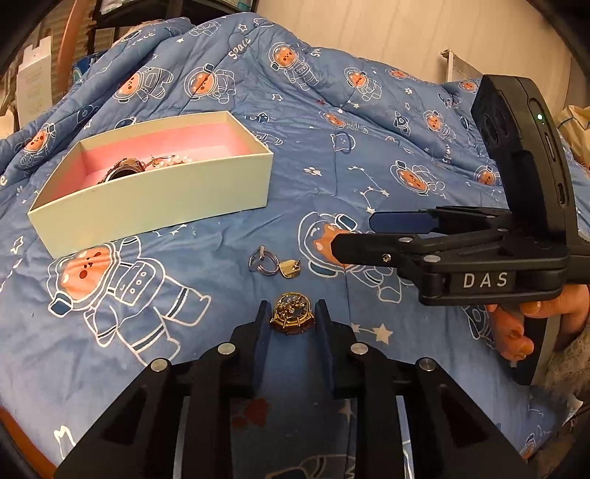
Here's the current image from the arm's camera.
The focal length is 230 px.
(1) depth of the spot at pixel (332, 339)
a: 171 millimetres b: 338 millimetres c: 44 millimetres d: 87 millimetres
Solution: d: 87 millimetres
(2) Which is nearest the camera out of the spot at pixel (281, 403) and the spot at pixel (139, 85)?
a: the spot at pixel (281, 403) b: the spot at pixel (139, 85)
Solution: a: the spot at pixel (281, 403)
(3) Would the spot at pixel (111, 251) be farther from the viewpoint than the spot at pixel (120, 353)?
a: Yes b: No
Solution: a: Yes
(4) In this picture, how far from the camera is the spot at pixel (288, 197)?
a: 210 millimetres b: 375 millimetres
Solution: a: 210 millimetres
(5) How far away from the viewer does the spot at pixel (270, 56) sit?
a: 361 millimetres b: 720 millimetres
Solution: a: 361 millimetres
(6) need distance the spot at pixel (270, 56) to the spot at pixel (120, 353)
a: 2006 millimetres b: 551 millimetres c: 3829 millimetres d: 1051 millimetres
Solution: b: 551 millimetres
